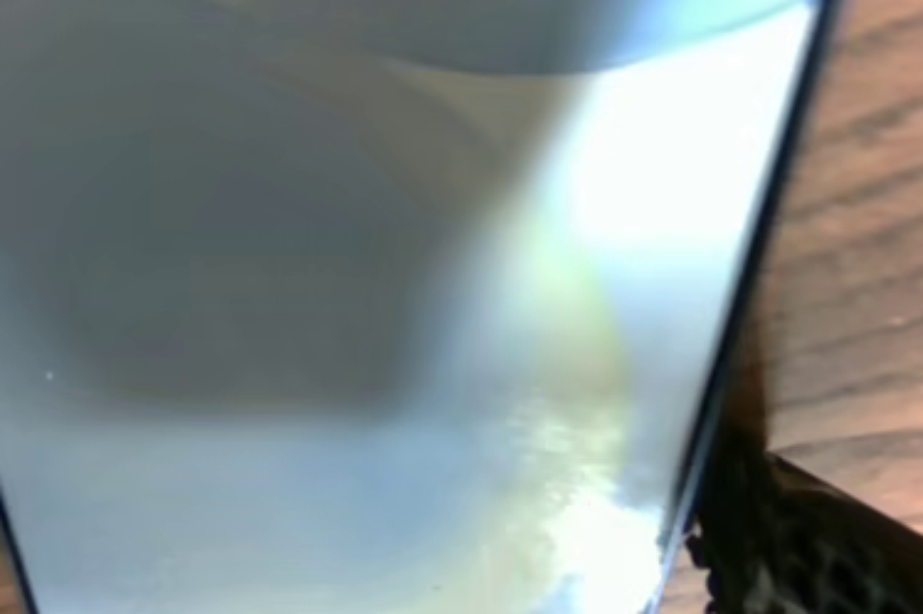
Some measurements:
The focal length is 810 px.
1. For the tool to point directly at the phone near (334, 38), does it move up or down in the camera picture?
I'd say up.
